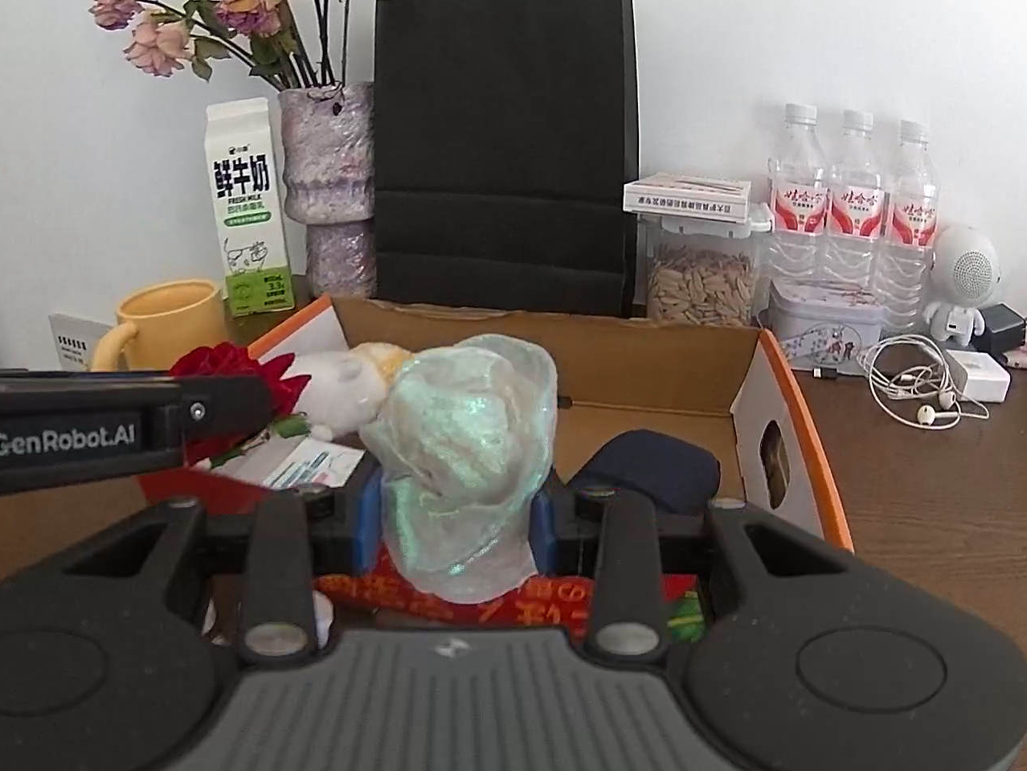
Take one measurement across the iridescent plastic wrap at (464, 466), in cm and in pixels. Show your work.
True span ≈ 3.6 cm
Opposite edges: (377, 457), (546, 476)
Apparent span = sqrt((546 - 377)^2 + (476 - 457)^2) = 170 px
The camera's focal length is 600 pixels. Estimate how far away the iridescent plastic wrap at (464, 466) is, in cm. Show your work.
Distance from the camera = focal length * true span / apparent span = 600 * 3.6 / 170 = 12.7 cm
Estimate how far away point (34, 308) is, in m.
1.182
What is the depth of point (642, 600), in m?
0.063
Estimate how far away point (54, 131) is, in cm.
94.4
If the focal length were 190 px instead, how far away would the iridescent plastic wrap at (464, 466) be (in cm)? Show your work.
Distance from the camera = focal length * true span / apparent span = 190 * 3.6 / 170 = 4.0 cm
